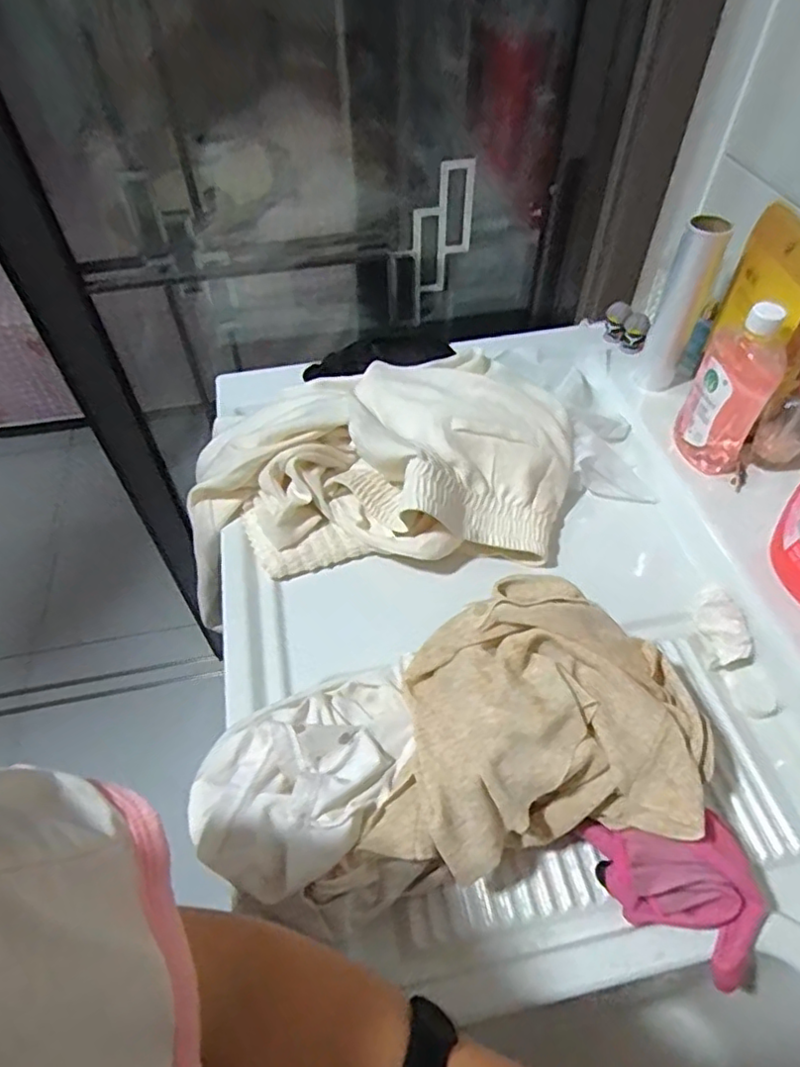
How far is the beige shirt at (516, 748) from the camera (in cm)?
48.3
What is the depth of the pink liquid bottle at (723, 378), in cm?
64.5
